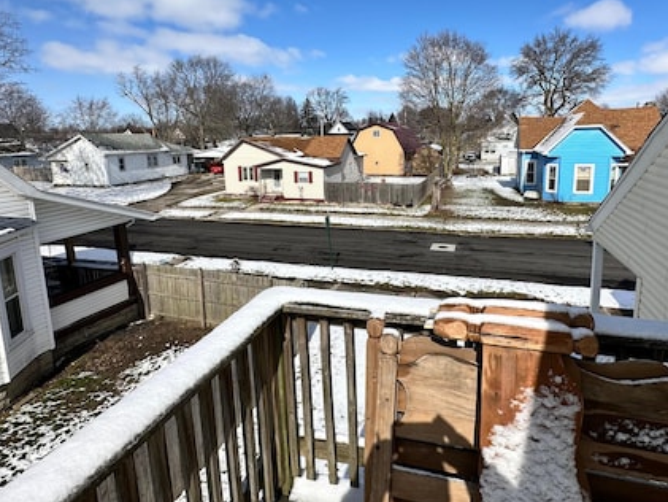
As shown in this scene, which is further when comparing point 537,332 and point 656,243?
point 656,243

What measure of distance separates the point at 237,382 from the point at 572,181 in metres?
21.8

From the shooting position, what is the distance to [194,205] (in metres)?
22.7

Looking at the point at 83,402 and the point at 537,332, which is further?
the point at 83,402

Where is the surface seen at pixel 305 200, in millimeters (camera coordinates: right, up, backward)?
(-1418, 2802, -23034)

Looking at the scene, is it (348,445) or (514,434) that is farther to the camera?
(348,445)

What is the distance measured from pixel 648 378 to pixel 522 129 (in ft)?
82.4

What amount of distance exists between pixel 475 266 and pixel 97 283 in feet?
30.4

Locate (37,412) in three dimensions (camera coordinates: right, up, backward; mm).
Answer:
(-4275, -2269, -6983)

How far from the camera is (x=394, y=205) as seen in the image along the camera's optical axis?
20.9 m

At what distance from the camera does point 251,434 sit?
2120 millimetres

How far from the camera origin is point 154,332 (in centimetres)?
931

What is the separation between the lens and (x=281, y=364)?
2299mm

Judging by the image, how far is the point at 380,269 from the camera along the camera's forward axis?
12.2m

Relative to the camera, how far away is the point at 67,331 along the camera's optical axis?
8.64 m

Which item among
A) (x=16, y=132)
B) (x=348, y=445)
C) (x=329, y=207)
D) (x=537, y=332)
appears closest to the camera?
(x=537, y=332)

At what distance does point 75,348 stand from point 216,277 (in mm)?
2793

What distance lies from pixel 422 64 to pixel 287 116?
157ft

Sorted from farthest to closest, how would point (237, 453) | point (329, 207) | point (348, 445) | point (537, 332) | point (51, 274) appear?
point (329, 207), point (51, 274), point (348, 445), point (237, 453), point (537, 332)

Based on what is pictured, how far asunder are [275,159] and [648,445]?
2344cm

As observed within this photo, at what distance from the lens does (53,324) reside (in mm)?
8372

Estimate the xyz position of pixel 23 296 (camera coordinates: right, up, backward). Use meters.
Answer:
(-5.05, -0.67, -7.65)

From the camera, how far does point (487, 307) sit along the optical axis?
1.63 m
